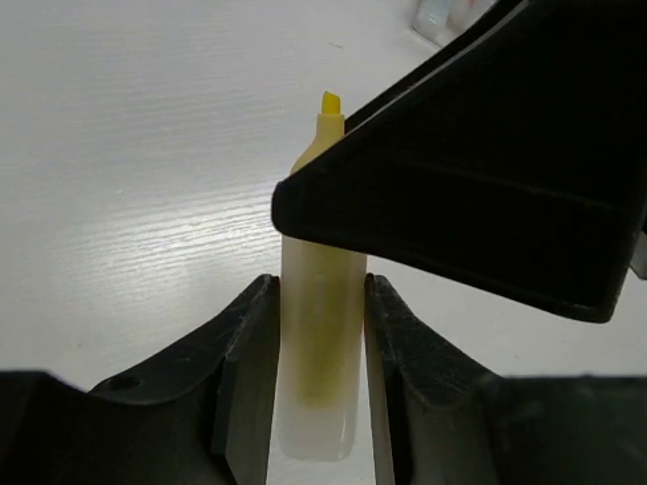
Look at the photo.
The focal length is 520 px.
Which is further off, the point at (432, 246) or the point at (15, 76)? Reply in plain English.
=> Between the point at (432, 246) and the point at (15, 76), the one lying at greater depth is the point at (15, 76).
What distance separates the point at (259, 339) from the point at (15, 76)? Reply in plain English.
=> Measured point to point, the point at (259, 339) and the point at (15, 76) are 10.2 inches apart.
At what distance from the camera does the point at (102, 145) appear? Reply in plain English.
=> The point at (102, 145) appears at a camera distance of 11.4 inches.
